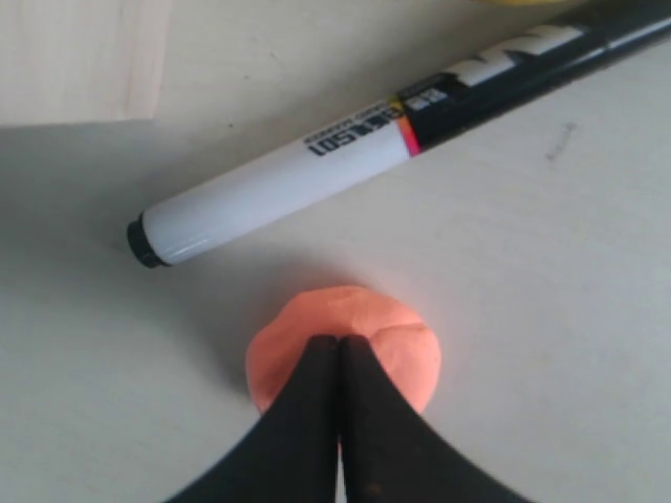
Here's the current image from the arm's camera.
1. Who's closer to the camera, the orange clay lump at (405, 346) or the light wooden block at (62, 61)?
The light wooden block
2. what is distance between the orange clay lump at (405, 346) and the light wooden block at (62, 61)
91 millimetres
